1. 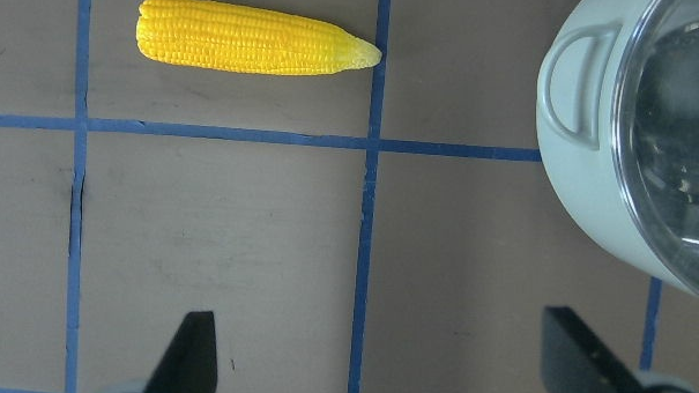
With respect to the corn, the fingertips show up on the right side of the frame.
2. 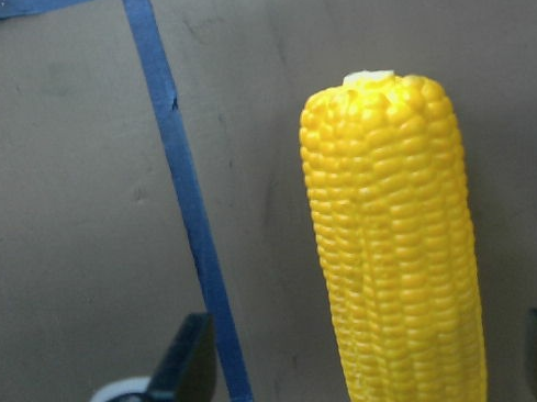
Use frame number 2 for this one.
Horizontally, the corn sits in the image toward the right.
